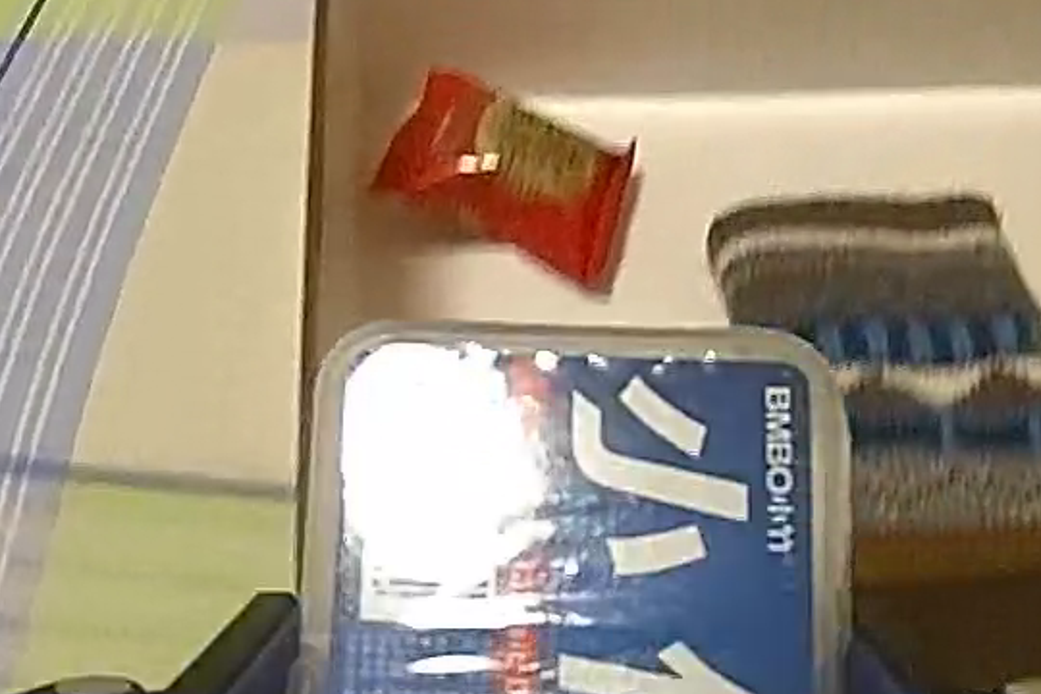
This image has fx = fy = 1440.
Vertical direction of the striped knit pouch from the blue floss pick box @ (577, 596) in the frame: up
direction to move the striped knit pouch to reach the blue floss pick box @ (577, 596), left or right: left
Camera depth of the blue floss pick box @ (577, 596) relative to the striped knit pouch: closer.
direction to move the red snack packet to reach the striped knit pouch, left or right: right
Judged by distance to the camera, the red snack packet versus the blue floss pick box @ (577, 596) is farther.
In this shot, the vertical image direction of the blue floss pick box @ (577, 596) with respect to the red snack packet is down.
